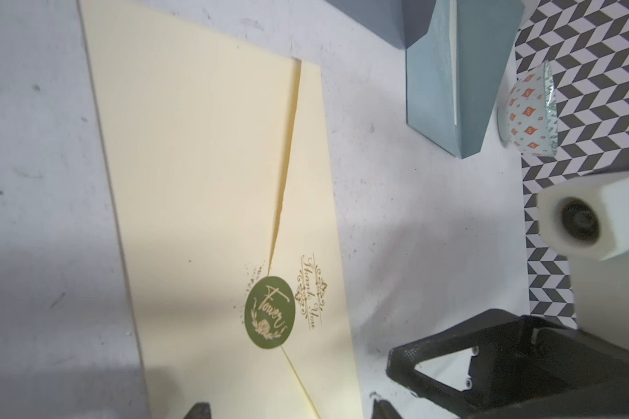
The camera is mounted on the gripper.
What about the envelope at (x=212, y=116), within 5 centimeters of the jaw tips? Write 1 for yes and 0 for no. 0
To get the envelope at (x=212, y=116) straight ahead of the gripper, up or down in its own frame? Go up.
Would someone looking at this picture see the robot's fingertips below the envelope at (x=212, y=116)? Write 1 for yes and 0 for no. 1.
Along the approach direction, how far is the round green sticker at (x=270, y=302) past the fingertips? Around 48 millimeters forward.
